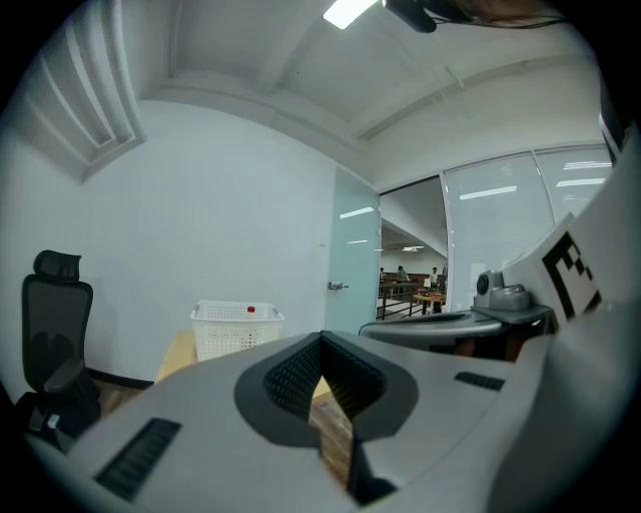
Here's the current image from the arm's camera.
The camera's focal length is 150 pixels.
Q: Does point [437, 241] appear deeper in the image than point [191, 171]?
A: yes
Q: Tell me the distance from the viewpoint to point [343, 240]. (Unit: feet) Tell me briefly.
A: It's 5.3 feet away.
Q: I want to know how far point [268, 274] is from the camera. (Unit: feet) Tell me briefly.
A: About 4.0 feet.
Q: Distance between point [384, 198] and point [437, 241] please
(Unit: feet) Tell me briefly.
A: About 9.7 feet, straight-line.
